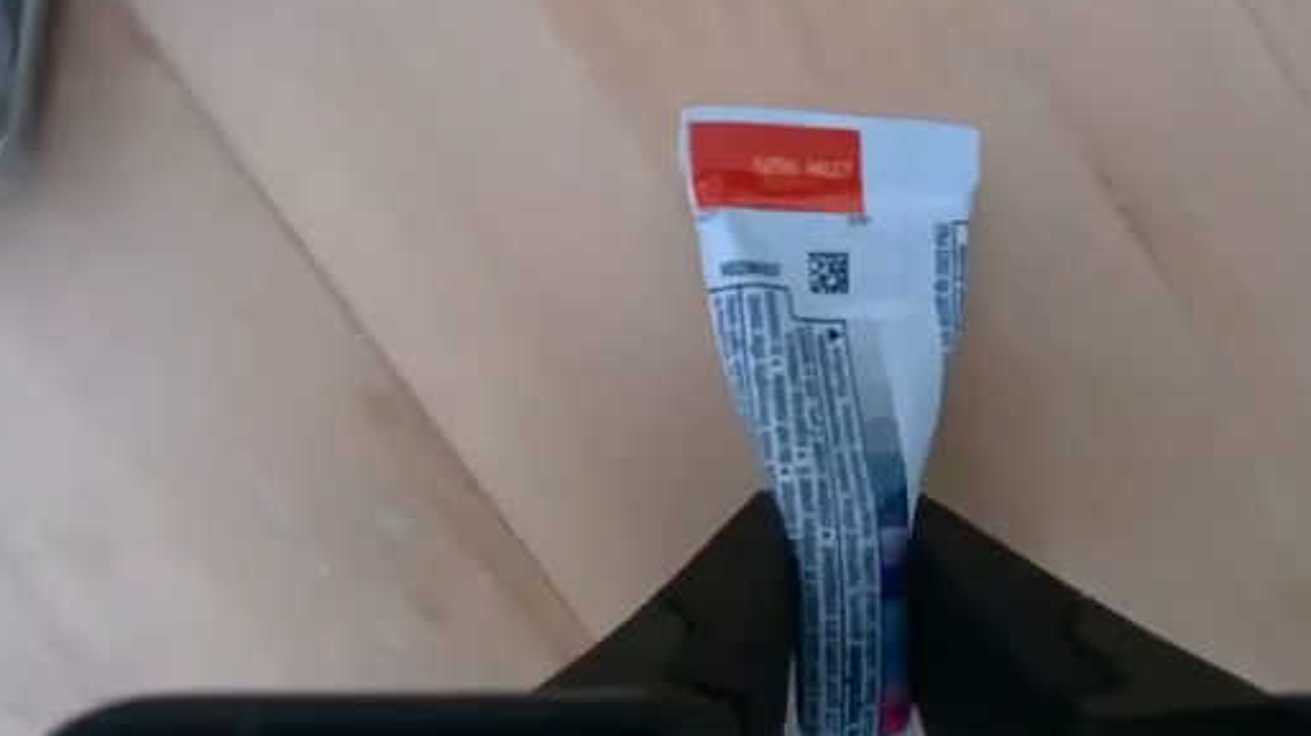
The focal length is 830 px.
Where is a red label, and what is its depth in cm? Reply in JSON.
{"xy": [767, 167], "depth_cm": 9.4}
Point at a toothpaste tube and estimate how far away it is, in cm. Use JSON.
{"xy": [829, 192], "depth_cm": 9.5}
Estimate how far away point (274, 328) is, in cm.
11.6
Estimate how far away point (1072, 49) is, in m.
0.106
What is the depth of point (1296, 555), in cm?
11.2
